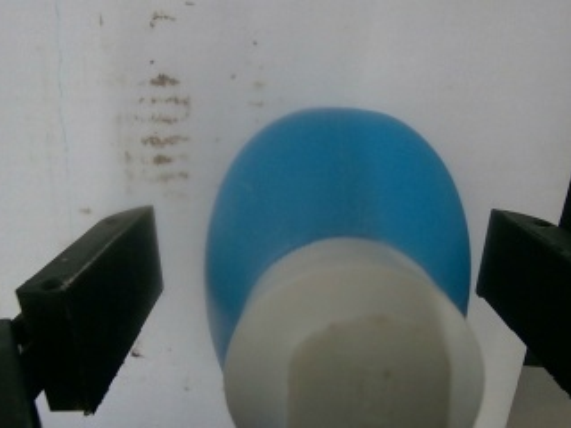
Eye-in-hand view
Depth to the spot at x=81, y=27, please. [cm]
21.6
What distance is the spot at x=379, y=106 from the camera at in cm?
21.9
What is the depth value of the spot at x=0, y=139 in cm?
23.3
From the camera, how far is the spot at x=16, y=214 in cm?
24.4
What's the depth of the spot at x=86, y=214 in this frame in cm?
24.1
